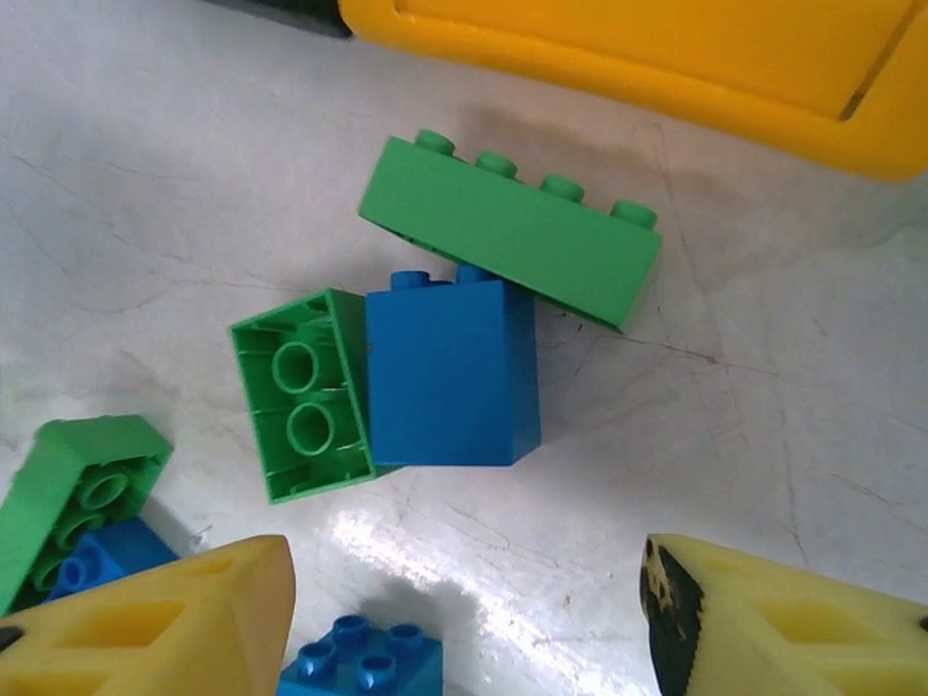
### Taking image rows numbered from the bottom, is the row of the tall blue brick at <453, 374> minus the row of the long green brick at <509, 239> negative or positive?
negative

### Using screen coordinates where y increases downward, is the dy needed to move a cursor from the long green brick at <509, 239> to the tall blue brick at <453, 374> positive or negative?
positive

